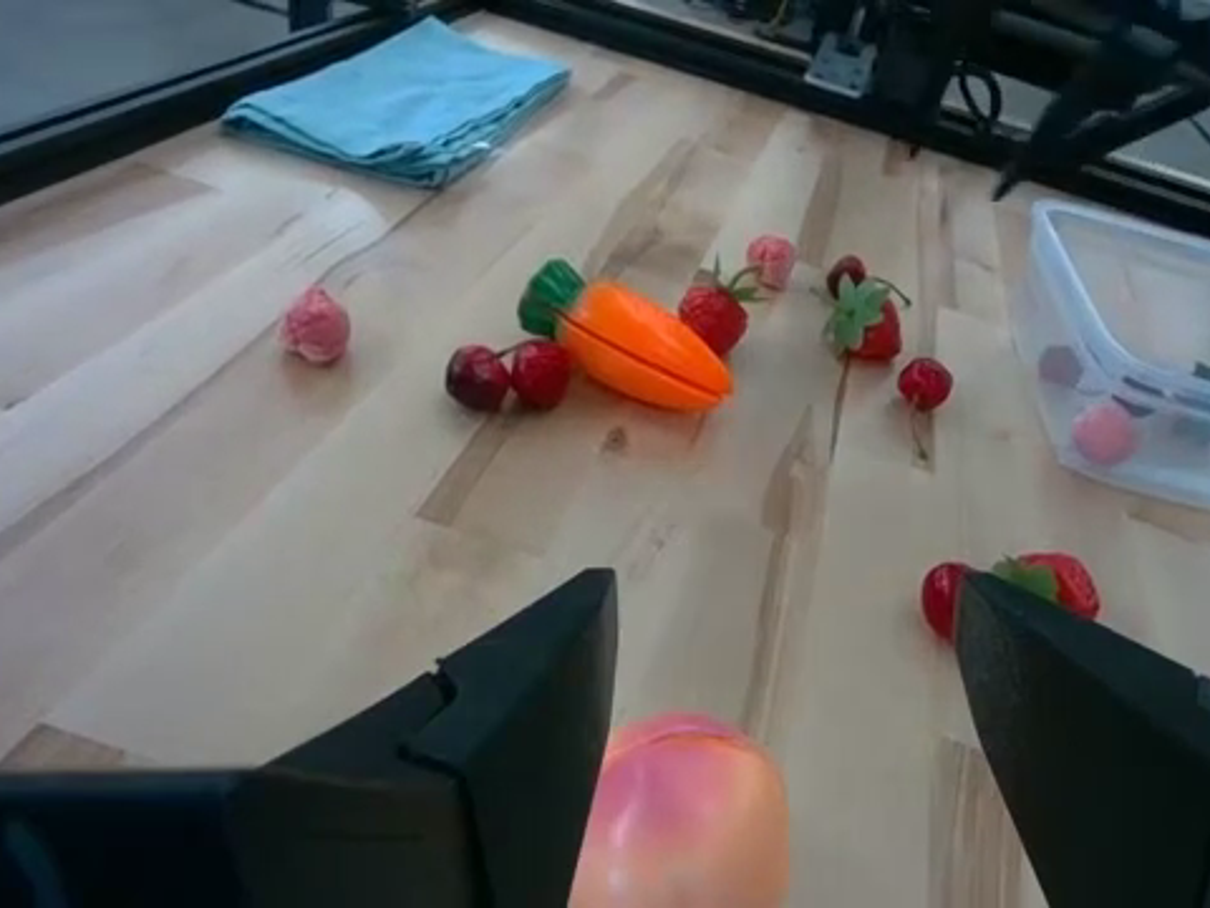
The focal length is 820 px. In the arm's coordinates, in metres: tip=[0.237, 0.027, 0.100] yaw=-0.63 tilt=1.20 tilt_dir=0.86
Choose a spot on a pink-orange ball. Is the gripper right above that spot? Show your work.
Pink-orange ball: at (679, 808)
Going straight down, the gripper lands at: (661, 894)
Gap right in the image ~ 0.002 m
Gap up in the image ~ 0.016 m
Image right, in the arm's axes = (cos(yaw), sin(yaw)) = (cos(-0.63), sin(-0.63)) = (0.808, -0.589)
Image up, in the arm's axes = (-sin(yaw), cos(yaw)) = (0.589, 0.808)
Move = gap right * image right + gap up * image up = 0.002 * (0.808, -0.589) + 0.016 * (0.589, 0.808) = (0.011, 0.012) m
Target = tip + move = (0.237, 0.027) + (0.011, 0.012) = (0.248, 0.039) m
Length of the move = sqrt(0.011**2 + 0.012**2) = 0.016 m
Lined up (within 0.02 m)? 0.016 < 0.02, so yes
